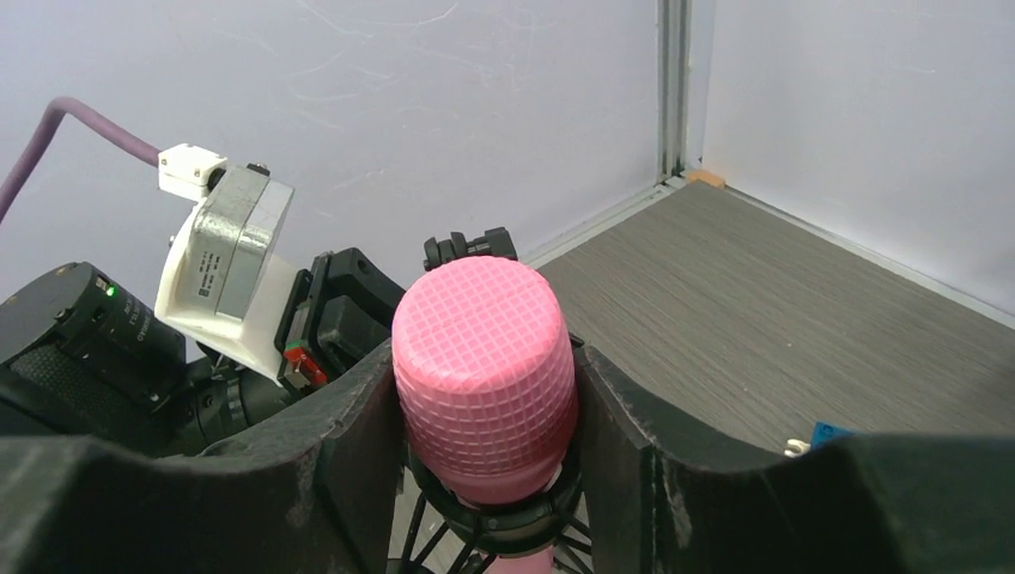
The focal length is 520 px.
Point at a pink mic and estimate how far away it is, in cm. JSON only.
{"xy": [480, 341], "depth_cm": 11.0}
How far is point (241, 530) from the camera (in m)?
0.06
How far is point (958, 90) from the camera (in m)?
0.45
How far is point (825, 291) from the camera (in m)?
0.54
